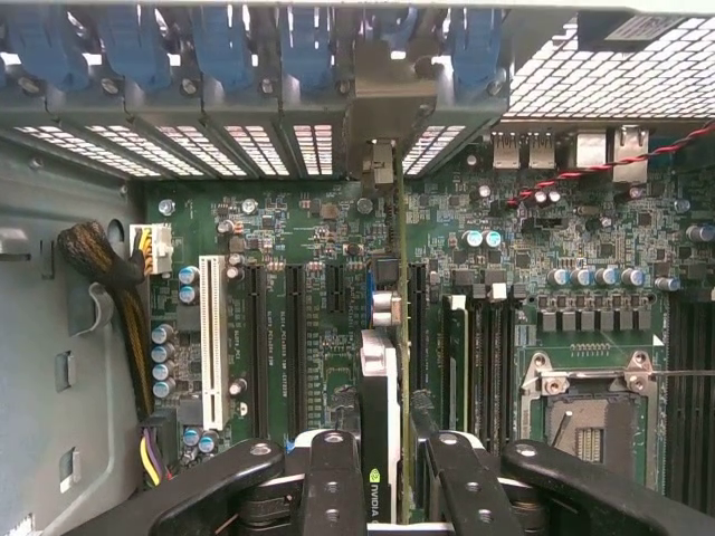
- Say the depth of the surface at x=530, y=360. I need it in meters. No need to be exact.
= 0.23
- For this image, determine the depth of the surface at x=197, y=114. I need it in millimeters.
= 119
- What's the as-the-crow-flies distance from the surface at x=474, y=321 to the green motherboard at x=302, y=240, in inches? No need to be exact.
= 4
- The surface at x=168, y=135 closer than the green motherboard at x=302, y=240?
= yes
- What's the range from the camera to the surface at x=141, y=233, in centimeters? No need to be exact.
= 20
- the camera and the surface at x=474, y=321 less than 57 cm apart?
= yes
